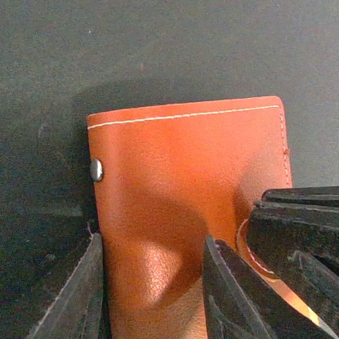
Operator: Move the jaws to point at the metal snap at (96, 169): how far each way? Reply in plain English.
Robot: 0.016 m left and 0.027 m up, then it's aligned.
